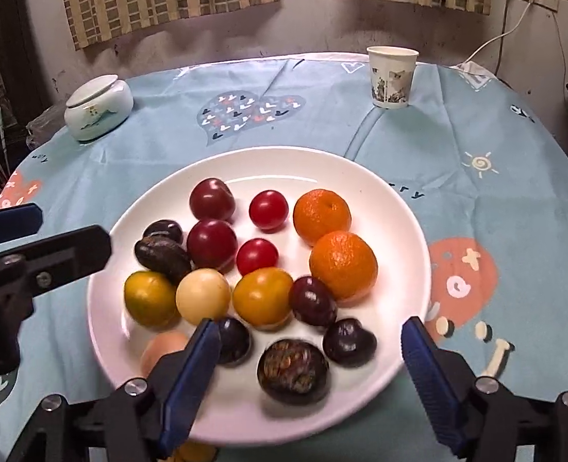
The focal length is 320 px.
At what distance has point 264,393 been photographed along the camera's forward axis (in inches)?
6.89

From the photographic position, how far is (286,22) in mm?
911

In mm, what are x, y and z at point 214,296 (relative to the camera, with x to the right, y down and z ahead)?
(-44, 41, 196)

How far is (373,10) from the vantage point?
32.11 inches

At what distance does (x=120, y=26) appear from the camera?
90.6 cm

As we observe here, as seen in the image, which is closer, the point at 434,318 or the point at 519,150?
the point at 434,318

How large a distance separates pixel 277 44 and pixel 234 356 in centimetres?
107.8

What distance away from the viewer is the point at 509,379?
0.152 m

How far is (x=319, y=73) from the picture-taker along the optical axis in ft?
1.655

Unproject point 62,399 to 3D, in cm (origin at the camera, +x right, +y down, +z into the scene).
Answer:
(-6.7, 4.8, 6.6)

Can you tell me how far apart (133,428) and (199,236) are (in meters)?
0.174

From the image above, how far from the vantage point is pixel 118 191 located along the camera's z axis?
0.351 meters

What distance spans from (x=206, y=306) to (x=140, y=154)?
0.991ft

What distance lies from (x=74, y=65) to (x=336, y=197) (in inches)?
61.58

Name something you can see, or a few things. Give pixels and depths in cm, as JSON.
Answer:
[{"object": "paper cup", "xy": [391, 76], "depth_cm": 36.9}, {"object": "blue patterned cloth", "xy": [496, 224], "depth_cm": 23.3}, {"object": "white lidded jar", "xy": [97, 108], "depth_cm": 44.0}, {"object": "dark speckled fruit", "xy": [294, 371], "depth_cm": 16.0}, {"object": "white plate", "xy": [368, 182], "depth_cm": 25.6}]

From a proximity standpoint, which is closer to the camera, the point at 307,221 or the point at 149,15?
the point at 307,221

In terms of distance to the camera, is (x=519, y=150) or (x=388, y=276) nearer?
(x=388, y=276)

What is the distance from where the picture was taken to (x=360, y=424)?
0.524ft
